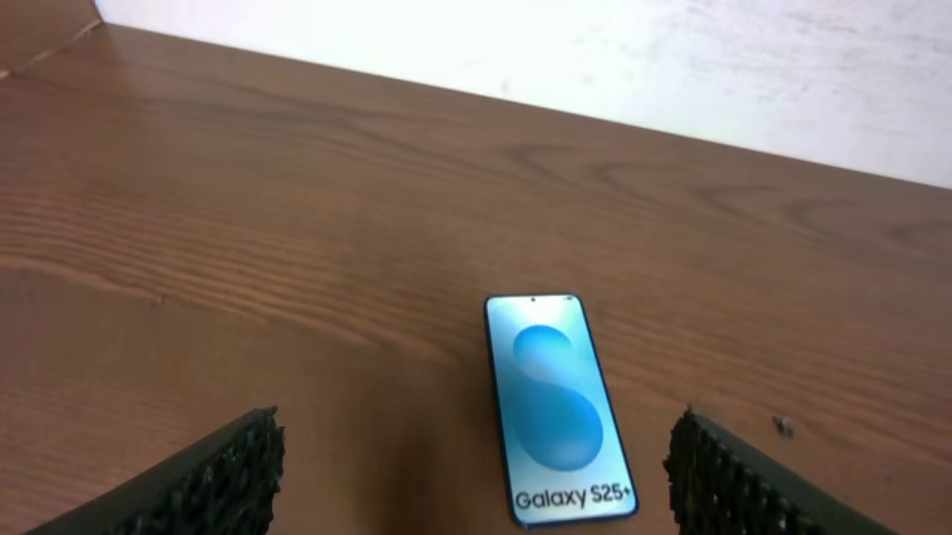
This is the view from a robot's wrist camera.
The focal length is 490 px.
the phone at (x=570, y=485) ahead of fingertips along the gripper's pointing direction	12.5 cm
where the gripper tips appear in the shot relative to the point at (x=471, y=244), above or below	below
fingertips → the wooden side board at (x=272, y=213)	36.3 cm
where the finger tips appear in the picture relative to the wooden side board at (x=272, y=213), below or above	below
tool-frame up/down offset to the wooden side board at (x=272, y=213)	down by 6.4 cm
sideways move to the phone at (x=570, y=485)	right by 5.3 cm
